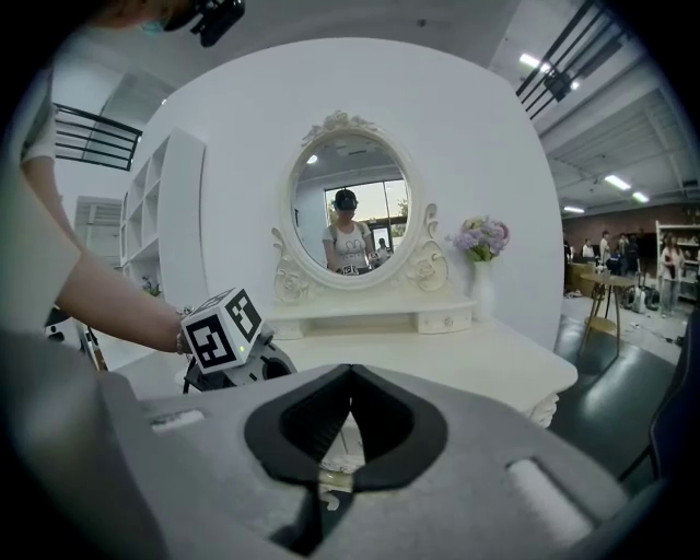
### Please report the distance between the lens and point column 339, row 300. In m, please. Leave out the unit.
0.61

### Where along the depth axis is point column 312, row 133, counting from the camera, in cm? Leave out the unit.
52

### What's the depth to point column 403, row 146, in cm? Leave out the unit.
49

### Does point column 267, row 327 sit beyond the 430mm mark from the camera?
No

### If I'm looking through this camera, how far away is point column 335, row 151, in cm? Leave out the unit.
59

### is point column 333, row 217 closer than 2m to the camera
Yes

